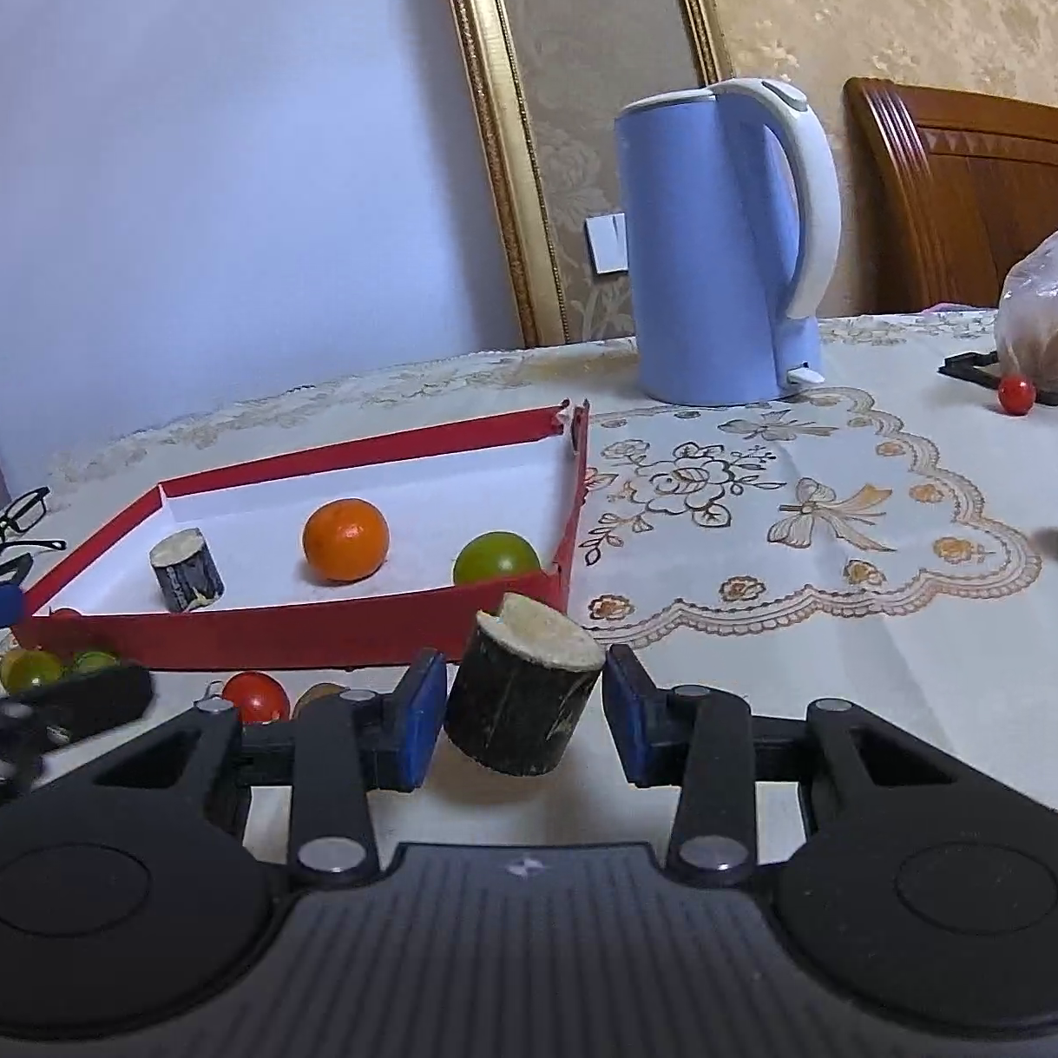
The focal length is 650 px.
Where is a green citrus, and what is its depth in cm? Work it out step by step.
Pixel: (497, 557)
Edge pixels: (453, 563), (534, 548)
Size in the image = sqrt((534 - 453)**2 + (563 - 548)**2) = 82 px
Physical size ~ 3.2 cm
Depth = focal length * physical size / size in the image = 650 * 3.2 / 82 = 25.4 cm
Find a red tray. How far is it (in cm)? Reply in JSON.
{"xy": [324, 625], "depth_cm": 23.4}
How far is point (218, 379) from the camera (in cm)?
108.7
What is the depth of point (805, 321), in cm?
42.1
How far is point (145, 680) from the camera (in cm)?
16.2
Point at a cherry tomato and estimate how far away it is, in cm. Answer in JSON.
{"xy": [256, 696], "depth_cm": 21.2}
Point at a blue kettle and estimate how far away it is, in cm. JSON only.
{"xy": [723, 252], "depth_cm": 40.5}
